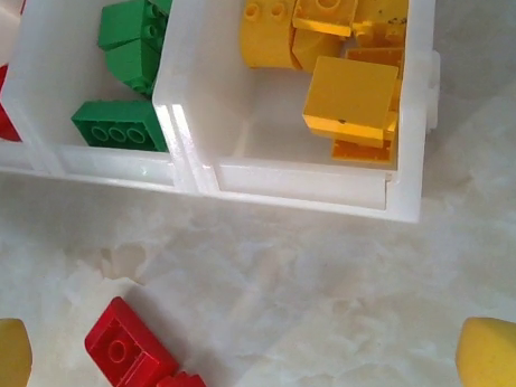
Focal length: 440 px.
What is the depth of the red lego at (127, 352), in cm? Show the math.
True size ~ 3.7 cm
Edge pixels: (103, 374), (151, 332)
Size in pixels = sqrt((151 - 103)**2 + (374 - 332)**2) = 64 px
Depth = focal length * true size / size in pixels = 440 * 3.7 / 64 = 25.4 cm
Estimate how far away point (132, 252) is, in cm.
30.7
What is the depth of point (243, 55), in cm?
25.9
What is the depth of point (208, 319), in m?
0.272
